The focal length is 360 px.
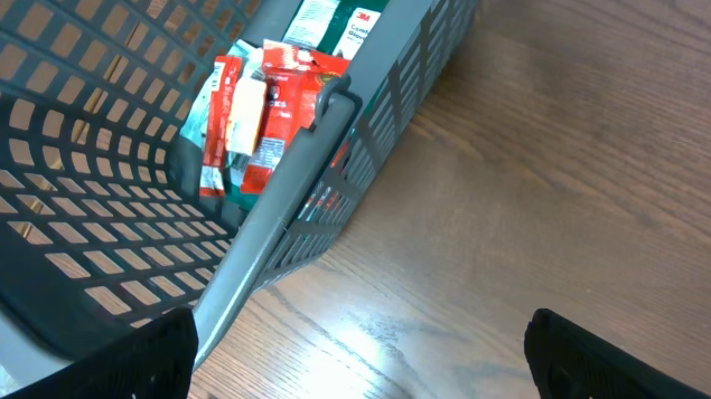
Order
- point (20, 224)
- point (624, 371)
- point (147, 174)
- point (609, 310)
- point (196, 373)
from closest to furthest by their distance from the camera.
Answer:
point (624, 371) < point (20, 224) < point (609, 310) < point (147, 174) < point (196, 373)

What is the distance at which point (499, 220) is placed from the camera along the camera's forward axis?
15.24 inches

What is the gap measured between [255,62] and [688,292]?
1.639 ft

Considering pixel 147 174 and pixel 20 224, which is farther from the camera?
pixel 147 174

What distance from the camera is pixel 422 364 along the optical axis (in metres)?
0.383

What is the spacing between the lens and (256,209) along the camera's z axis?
0.147 metres

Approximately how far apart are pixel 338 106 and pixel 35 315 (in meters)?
0.165

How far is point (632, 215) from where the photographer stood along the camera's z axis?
1.185 feet

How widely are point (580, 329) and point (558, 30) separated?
0.428 meters

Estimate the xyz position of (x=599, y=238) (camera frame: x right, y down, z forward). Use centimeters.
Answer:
(24.8, 4.0, 36.5)

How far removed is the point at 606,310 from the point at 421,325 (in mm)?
183

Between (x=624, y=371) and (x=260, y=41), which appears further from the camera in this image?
(x=260, y=41)

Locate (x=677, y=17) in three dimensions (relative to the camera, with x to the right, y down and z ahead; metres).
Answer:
(0.339, -0.192, 0.377)

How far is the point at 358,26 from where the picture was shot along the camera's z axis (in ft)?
1.327

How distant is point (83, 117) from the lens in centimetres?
33.1

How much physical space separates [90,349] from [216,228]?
0.230 m

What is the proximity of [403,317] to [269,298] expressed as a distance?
0.157 metres

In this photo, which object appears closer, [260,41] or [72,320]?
[72,320]

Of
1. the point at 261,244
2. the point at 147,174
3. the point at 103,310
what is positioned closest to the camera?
the point at 261,244

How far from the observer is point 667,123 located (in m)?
0.365

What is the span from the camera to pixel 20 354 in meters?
0.150

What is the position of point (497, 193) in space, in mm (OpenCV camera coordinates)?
(154, -6, 391)

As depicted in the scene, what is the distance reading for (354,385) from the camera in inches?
15.51
